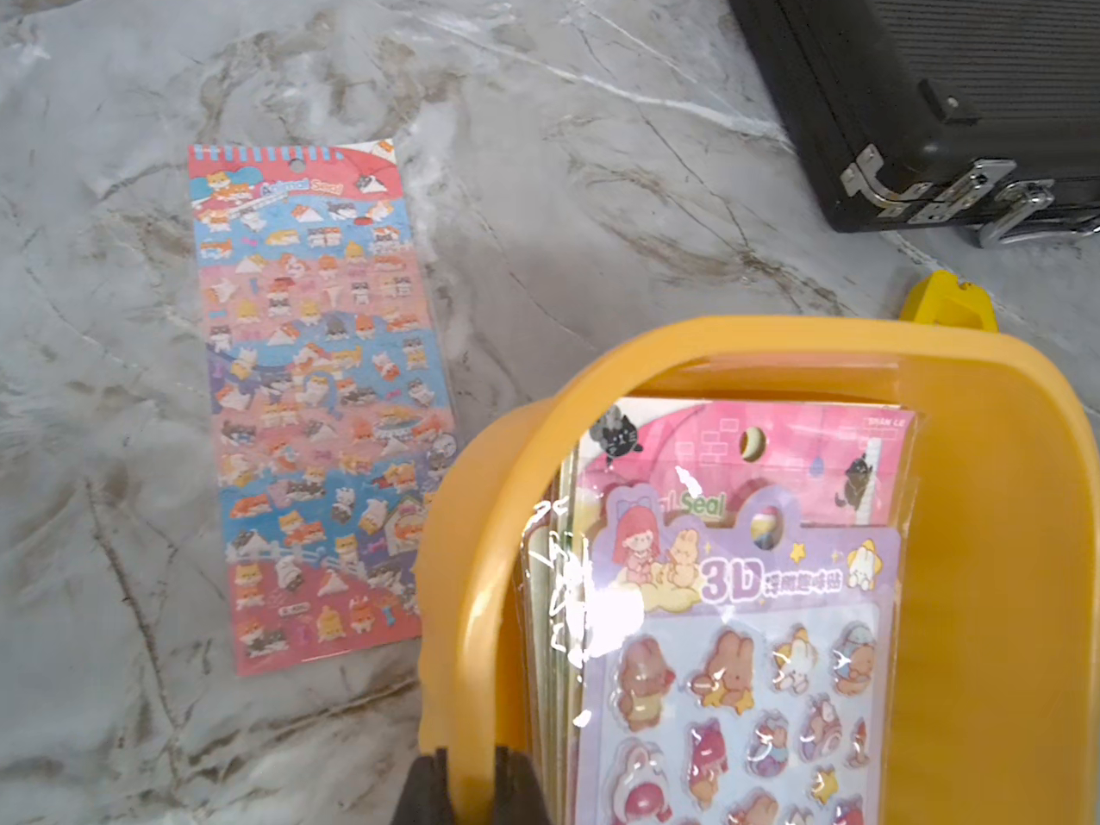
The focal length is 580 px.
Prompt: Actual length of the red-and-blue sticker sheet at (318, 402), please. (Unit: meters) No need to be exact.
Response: Probably 0.21 m.

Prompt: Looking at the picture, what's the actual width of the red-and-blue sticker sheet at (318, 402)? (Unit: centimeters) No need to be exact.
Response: I'd put it at 9 cm.

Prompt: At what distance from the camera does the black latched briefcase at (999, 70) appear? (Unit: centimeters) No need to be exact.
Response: About 30 cm.

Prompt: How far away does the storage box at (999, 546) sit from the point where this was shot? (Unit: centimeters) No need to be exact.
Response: It's about 14 cm away.

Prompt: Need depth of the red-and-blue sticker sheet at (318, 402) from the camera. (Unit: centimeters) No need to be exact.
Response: About 23 cm from the camera.

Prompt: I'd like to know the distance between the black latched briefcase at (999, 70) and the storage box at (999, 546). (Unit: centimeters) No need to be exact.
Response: 31 cm

